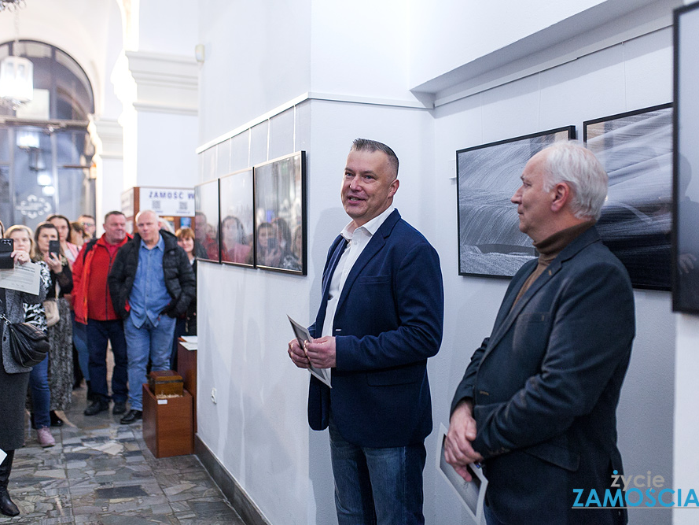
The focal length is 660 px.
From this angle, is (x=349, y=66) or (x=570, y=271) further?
(x=349, y=66)

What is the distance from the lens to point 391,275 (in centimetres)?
223

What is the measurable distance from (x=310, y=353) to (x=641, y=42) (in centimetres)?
145

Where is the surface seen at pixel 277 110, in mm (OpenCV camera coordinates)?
(-355, -744, 3239)

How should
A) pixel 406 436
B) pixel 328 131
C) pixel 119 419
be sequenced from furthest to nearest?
pixel 119 419 → pixel 328 131 → pixel 406 436

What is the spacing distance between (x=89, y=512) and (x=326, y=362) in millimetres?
2456

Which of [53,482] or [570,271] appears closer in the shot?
[570,271]

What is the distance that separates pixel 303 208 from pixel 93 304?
3.76 meters

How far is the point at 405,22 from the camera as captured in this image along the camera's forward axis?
3.09 m

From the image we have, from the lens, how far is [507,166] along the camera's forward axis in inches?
101

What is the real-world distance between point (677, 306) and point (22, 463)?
4717 millimetres

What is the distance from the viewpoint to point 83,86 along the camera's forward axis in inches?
634

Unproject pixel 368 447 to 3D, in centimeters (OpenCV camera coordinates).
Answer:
(6, 63, 227)

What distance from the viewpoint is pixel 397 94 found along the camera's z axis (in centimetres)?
307

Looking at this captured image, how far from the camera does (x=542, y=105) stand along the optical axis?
2.48 metres

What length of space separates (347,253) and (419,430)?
2.25 ft

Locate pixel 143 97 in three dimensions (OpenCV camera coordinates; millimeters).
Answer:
(-2419, -1939, 7757)

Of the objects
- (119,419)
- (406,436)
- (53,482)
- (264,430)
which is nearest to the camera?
(406,436)

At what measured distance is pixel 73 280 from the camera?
246 inches

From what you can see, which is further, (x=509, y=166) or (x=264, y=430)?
(x=264, y=430)

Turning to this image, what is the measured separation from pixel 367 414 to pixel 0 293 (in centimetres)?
257

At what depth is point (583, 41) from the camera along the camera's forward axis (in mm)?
2283

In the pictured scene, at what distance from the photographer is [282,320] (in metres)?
3.27
